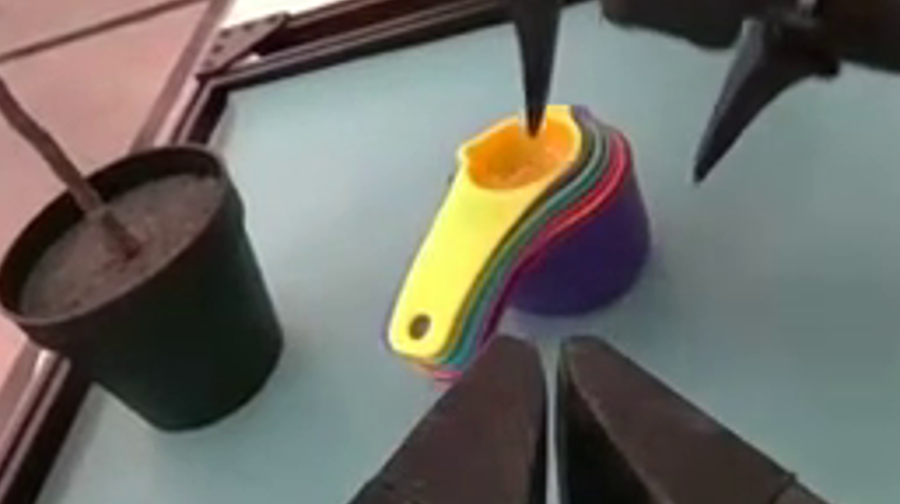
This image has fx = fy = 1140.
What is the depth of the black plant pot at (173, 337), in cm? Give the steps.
Actual size ≈ 9.7 cm
Edge pixels: (50, 349), (251, 249)
Size in pixels = √((251 - 50)² + (349 - 249)²) = 225 px
Distance from the camera = focal length · actual size / size in pixels = 1140 · 9.7 / 225 = 49.1 cm
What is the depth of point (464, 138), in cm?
64.4
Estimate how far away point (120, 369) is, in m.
0.503
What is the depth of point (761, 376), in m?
0.440
